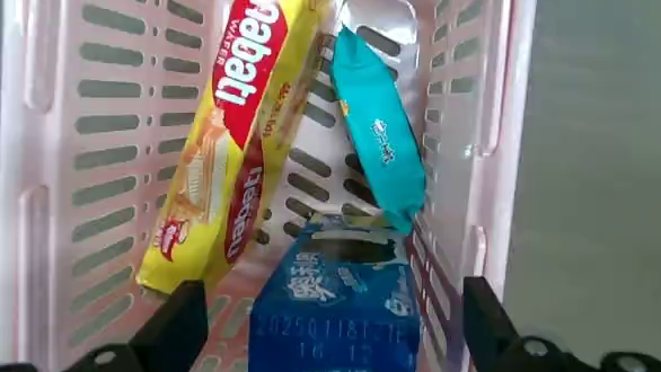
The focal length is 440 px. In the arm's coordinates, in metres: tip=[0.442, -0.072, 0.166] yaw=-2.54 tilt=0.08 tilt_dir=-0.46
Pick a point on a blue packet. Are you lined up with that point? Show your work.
Blue packet: pixel (333, 322)
Going straight down, the gripper lands at: (360, 192)
Offset right in the picture ≈ -0.001 m
Offset up in the picture ≈ -0.010 m
Picture right, in the arm's axes = (cos(yaw), sin(yaw)) = (cos(-2.54), sin(-2.54)) = (-0.824, -0.566)
Picture up, in the arm's axes = (-sin(yaw), cos(yaw)) = (0.566, -0.824)
Move = offset right × picture right + offset up × picture up = -0.001 × (-0.824, -0.566) + (-0.010) × (0.566, -0.824) = (-0.005, 0.009) m
Target = tip + move = (0.442, -0.072) + (-0.005, 0.009) = (0.437, -0.063) m
Length of the move = √((-0.005)² + 0.009²) = 0.010 m
Lined up (within 0.02 m)? 0.010 < 0.02, so yes
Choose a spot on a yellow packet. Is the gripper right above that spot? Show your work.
Yellow packet: pixel (243, 109)
Going straight down, the gripper lands at: (360, 192)
Offset right in the picture ≈ -0.054 m
Offset up in the picture ≈ 0.060 m
Picture right, in the arm's axes = (cos(yaw), sin(yaw)) = (cos(-2.54), sin(-2.54)) = (-0.824, -0.566)
Picture up, in the arm's axes = (-sin(yaw), cos(yaw)) = (0.566, -0.824)
Move = offset right × picture right + offset up × picture up = -0.054 × (-0.824, -0.566) + 0.060 × (0.566, -0.824) = (0.078, -0.019) m
Target = tip + move = (0.442, -0.072) + (0.078, -0.019) = (0.520, -0.091) m
Length of the move = √(0.078² + (-0.019)²) = 0.080 m
Lined up (within 0.02 m)? 0.080 ≥ 0.02, so no
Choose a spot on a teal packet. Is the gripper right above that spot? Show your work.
Teal packet: pixel (378, 132)
Going straight down, the gripper lands at: (360, 192)
Offset right in the picture ≈ 0.014 m
Offset up in the picture ≈ 0.046 m
Picture right, in the arm's axes = (cos(yaw), sin(yaw)) = (cos(-2.54), sin(-2.54)) = (-0.824, -0.566)
Picture up, in the arm's axes = (-sin(yaw), cos(yaw)) = (0.566, -0.824)
Move = offset right × picture right + offset up × picture up = 0.014 × (-0.824, -0.566) + 0.046 × (0.566, -0.824) = (0.014, -0.046) m
Target = tip + move = (0.442, -0.072) + (0.014, -0.046) = (0.456, -0.118) m
Length of the move = √(0.014² + (-0.046)²) = 0.048 m
Lined up (within 0.02 m)? 0.048 ≥ 0.02, so no
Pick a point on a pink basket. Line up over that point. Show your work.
Pink basket: pixel (513, 25)
Going straight down, the gripper lands at: (360, 192)
Offset right in the picture ≈ 0.064 m
Offset up in the picture ≈ 0.090 m
Picture right, in the arm's axes = (cos(yaw), sin(yaw)) = (cos(-2.54), sin(-2.54)) = (-0.824, -0.566)
Picture up, in the arm's axes = (-sin(yaw), cos(yaw)) = (0.566, -0.824)
Move = offset right × picture right + offset up × picture up = 0.064 × (-0.824, -0.566) + 0.090 × (0.566, -0.824) = (-0.002, -0.110) m
Target = tip + move = (0.442, -0.072) + (-0.002, -0.110) = (0.440, -0.182) m
Length of the move = √((-0.002)² + (-0.110)²) = 0.110 m
Lined up before the move (within 0.02 m)? 0.110 ≥ 0.02, so no
